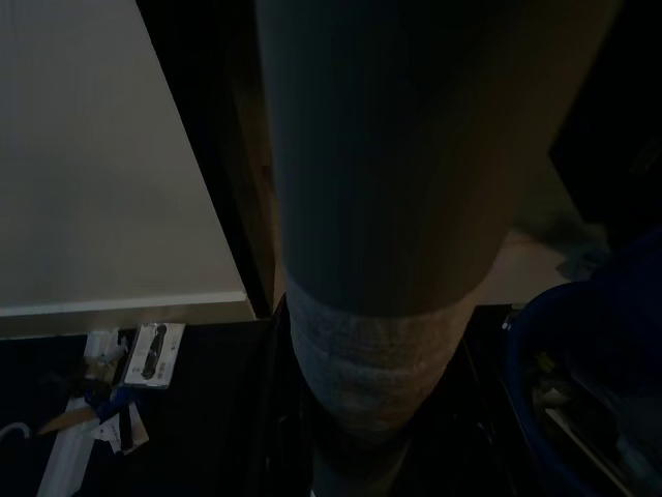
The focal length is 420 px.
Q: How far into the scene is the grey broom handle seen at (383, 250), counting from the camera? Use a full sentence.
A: The camera is separated from the grey broom handle seen at (383, 250) by 2.0 inches.
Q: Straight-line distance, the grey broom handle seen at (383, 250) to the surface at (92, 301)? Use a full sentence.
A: The distance of the grey broom handle seen at (383, 250) from the surface at (92, 301) is about 33.4 inches.
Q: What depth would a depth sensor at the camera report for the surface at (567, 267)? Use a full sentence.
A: In this image, the depth of the surface at (567, 267) is roughly 34.1 inches.
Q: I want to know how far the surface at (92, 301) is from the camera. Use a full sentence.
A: The surface at (92, 301) lies at roughly 30.1 inches from the camera.
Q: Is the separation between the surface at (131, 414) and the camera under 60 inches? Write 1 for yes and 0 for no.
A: 1
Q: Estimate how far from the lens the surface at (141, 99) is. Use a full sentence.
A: In camera coordinates, the surface at (141, 99) has a depth of 17.3 inches.
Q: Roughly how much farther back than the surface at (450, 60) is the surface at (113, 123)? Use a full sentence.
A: The camera's distance to the surface at (113, 123) is greater than its distance to the surface at (450, 60) by 16.7 inches.
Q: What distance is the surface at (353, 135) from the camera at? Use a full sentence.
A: The z-distance from the camera to the surface at (353, 135) is 1.7 inches.
